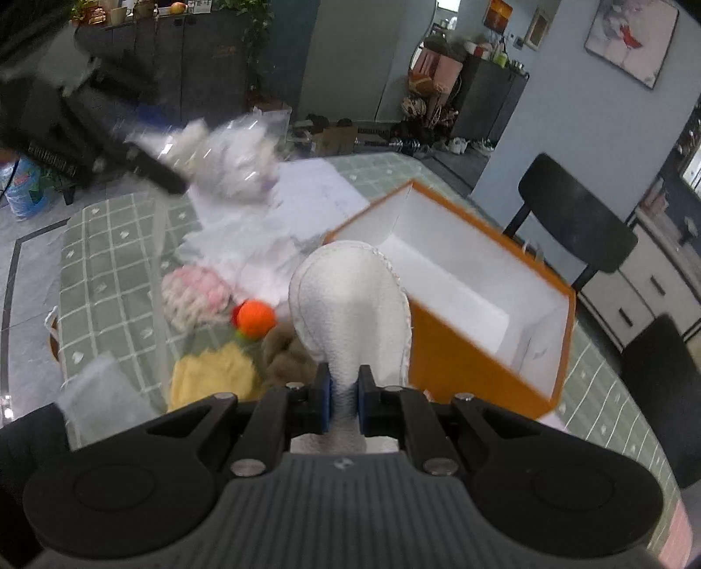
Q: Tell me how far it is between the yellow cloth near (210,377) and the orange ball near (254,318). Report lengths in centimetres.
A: 8.0 cm.
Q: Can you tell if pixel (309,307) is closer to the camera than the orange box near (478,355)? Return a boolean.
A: True
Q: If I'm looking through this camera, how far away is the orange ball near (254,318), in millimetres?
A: 338 mm.
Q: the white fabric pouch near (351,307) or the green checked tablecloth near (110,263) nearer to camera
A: The white fabric pouch.
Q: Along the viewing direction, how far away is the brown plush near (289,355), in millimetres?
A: 309 mm.
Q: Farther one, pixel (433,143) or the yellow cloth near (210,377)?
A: Pixel (433,143).
